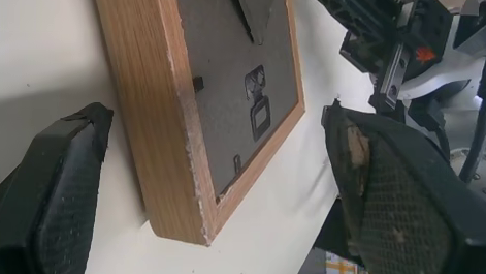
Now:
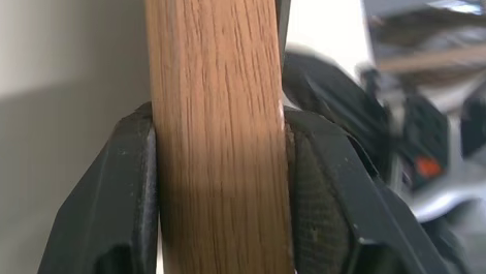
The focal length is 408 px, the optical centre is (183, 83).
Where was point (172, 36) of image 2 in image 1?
moved
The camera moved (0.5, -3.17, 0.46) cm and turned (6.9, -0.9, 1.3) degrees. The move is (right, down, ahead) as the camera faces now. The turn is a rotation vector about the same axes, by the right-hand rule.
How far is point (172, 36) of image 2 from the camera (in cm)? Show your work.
Match in image 1: it moved, so can't triangulate
Depth by eye ≈ 7.8 cm
